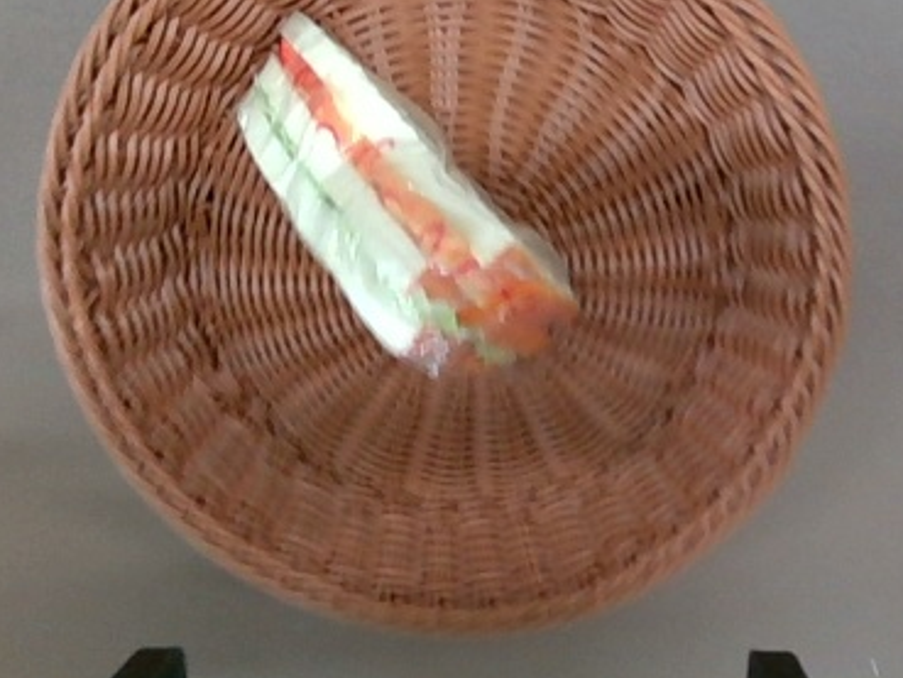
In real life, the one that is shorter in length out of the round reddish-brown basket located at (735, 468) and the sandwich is the sandwich.
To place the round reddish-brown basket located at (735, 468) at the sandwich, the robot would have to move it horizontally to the left in the image.
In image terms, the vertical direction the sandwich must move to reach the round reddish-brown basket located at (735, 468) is down.
